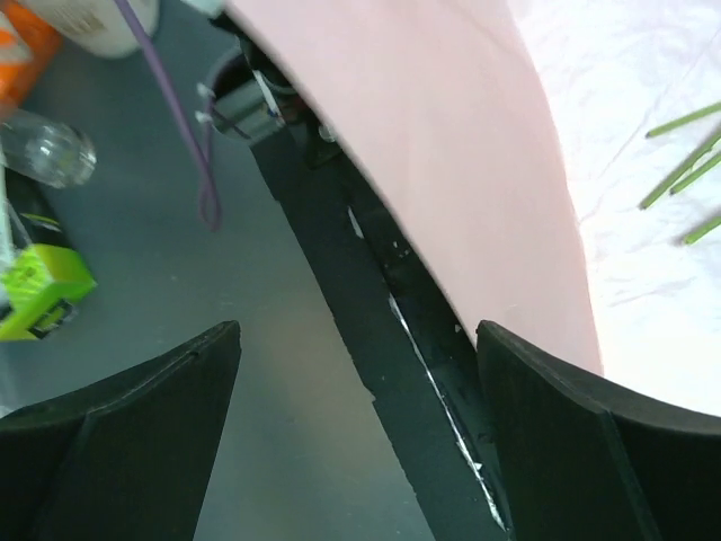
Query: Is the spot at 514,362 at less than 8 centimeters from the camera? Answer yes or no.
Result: No
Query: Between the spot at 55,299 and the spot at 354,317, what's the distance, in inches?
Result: 12 inches
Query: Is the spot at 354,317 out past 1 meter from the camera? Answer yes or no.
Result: No
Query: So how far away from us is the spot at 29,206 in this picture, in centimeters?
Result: 46 centimeters
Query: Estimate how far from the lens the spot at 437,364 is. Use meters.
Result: 0.37 meters
